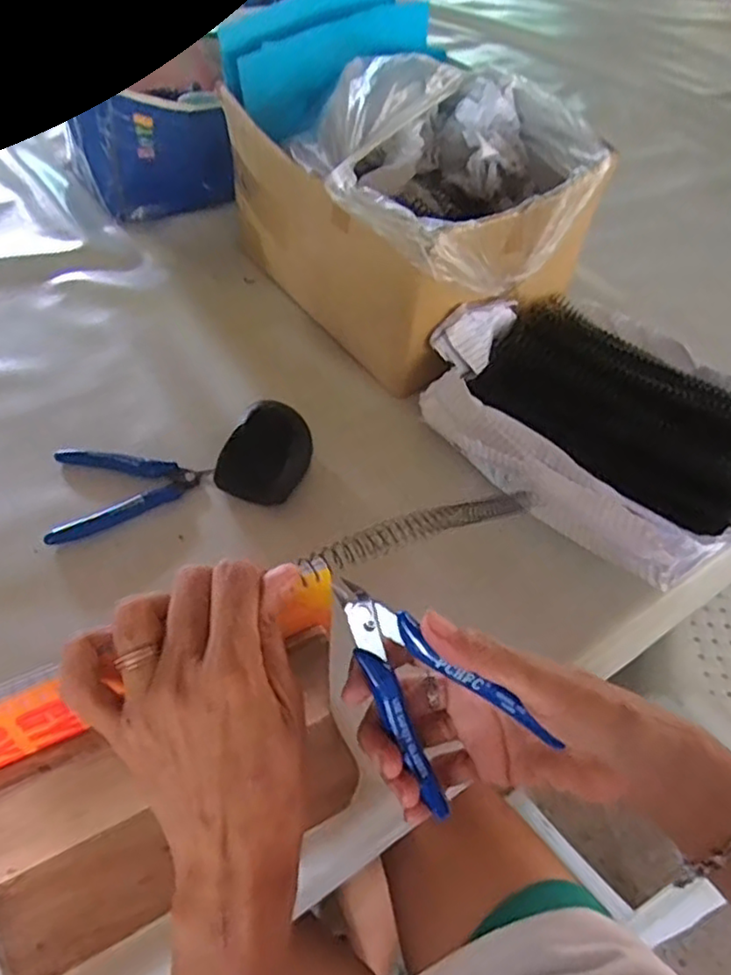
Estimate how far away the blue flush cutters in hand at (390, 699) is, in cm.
30.6
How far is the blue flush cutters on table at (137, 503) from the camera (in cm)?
50.7
